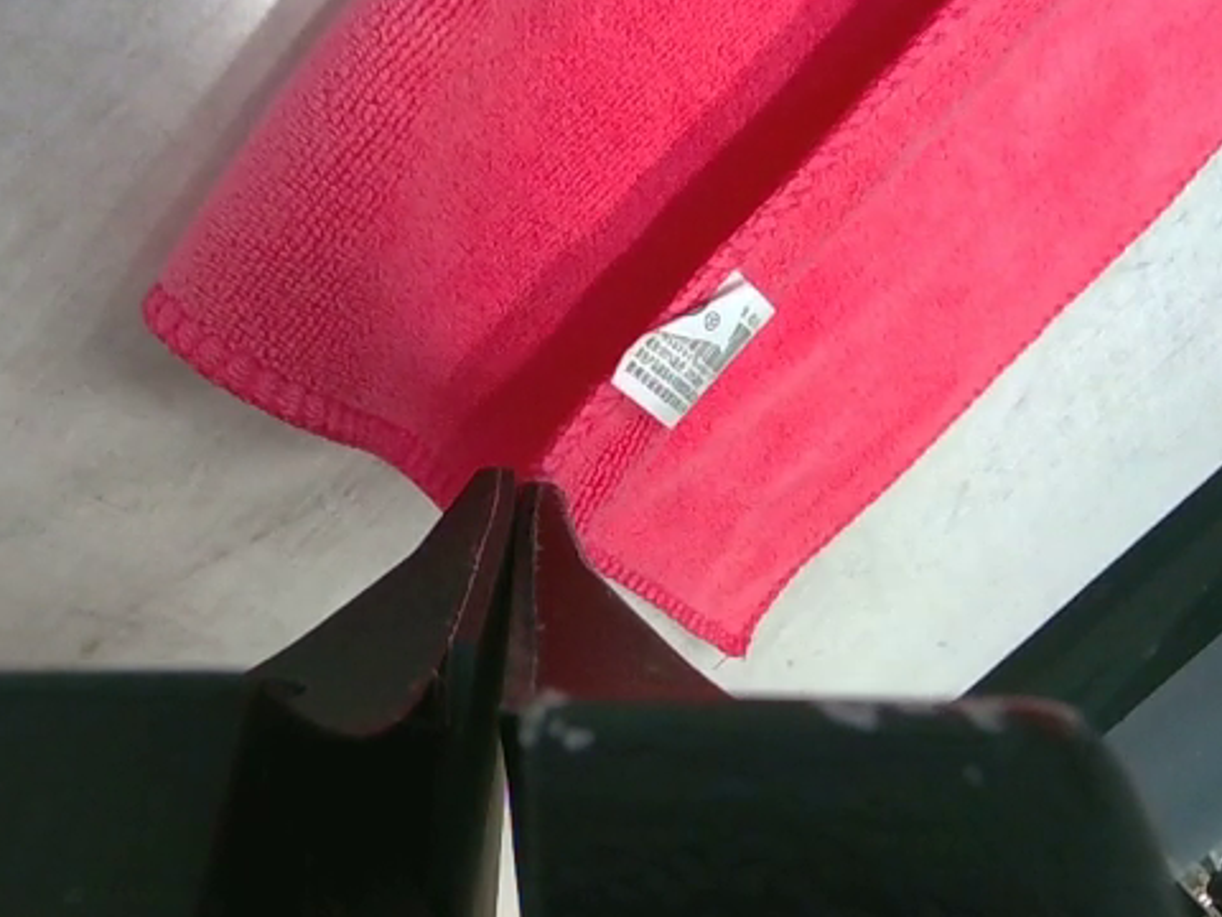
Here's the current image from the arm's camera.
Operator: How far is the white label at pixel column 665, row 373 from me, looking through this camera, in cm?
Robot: Estimated at 16.0 cm.
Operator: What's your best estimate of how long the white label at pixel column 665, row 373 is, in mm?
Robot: I make the white label at pixel column 665, row 373 about 26 mm.
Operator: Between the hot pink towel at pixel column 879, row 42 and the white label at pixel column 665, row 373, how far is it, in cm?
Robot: Estimated: 6.4 cm.
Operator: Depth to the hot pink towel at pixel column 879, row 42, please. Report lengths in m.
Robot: I'd say 0.162 m.
